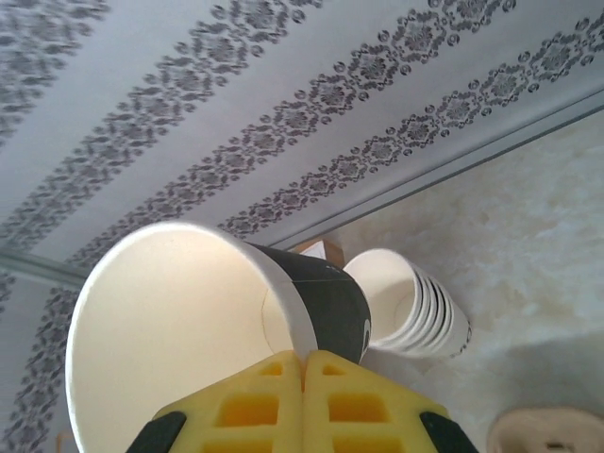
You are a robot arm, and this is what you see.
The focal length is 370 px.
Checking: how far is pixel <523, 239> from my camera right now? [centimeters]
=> Somewhere near 45.5 cm.
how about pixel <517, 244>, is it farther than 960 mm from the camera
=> No.
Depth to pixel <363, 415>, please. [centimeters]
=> Its depth is about 7.2 cm.
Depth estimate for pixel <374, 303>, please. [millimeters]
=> It's roughly 364 mm from the lens.
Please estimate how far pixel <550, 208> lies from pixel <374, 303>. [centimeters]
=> I'd say 26.7 cm.
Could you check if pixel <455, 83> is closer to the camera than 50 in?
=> Yes.
